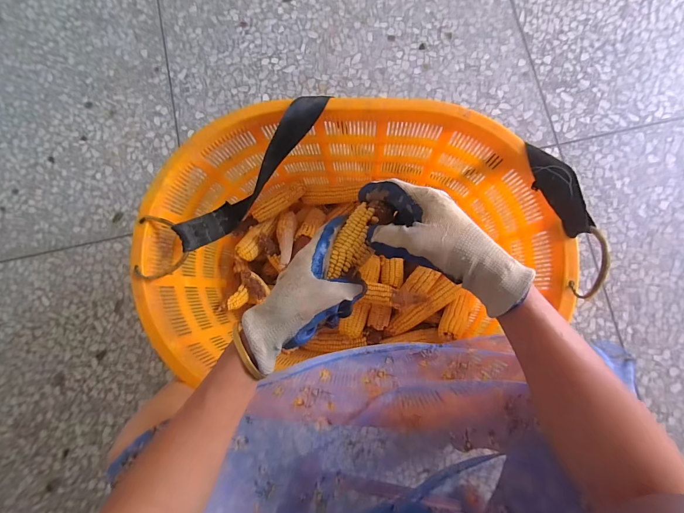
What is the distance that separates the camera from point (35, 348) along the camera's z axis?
0.849 m

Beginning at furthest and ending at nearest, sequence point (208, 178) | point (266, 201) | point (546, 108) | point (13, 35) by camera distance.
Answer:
point (13, 35) → point (546, 108) → point (266, 201) → point (208, 178)

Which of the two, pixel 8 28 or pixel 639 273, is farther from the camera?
pixel 8 28

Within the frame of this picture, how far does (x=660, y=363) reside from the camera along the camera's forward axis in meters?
0.738

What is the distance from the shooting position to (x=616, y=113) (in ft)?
2.707

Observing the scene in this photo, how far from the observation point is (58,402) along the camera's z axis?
2.722ft

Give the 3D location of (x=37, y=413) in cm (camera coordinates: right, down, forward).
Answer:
(-76.9, 39.7, 83.8)

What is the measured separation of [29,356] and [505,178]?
117.5 centimetres

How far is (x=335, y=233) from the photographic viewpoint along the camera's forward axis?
34.3 cm

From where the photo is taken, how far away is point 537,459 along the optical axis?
0.331m

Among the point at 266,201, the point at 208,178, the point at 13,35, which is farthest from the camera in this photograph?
the point at 13,35

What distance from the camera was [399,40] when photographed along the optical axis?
0.888 m

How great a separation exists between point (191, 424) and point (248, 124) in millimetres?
454

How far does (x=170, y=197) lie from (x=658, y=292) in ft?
3.442

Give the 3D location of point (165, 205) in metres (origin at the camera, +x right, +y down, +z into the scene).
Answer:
(-0.287, -0.083, 0.540)

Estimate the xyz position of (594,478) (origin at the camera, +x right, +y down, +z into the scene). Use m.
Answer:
(0.197, 0.173, 0.260)

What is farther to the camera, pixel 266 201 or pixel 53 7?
pixel 53 7

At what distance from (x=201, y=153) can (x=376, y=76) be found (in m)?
0.553

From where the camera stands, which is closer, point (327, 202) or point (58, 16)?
point (327, 202)

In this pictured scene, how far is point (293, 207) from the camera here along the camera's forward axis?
30.78 inches

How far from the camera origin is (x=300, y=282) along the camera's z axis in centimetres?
30.6

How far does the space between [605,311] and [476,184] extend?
46.6cm

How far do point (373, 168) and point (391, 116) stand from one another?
154 millimetres
